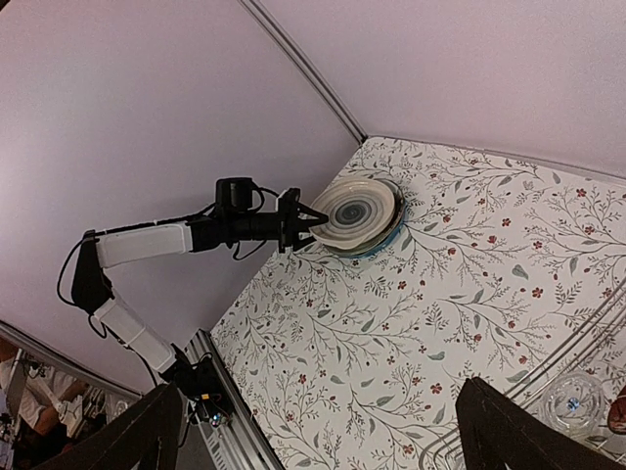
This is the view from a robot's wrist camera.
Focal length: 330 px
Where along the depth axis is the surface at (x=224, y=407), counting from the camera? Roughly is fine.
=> It's about 63 cm away.
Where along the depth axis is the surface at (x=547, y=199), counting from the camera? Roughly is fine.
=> It's about 46 cm away.
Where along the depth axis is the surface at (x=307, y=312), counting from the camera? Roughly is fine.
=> It's about 67 cm away.
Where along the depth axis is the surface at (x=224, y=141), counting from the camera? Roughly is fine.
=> It's about 78 cm away.
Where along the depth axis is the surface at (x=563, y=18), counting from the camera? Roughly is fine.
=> It's about 28 cm away.
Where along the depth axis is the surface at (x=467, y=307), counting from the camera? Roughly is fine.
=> It's about 46 cm away.
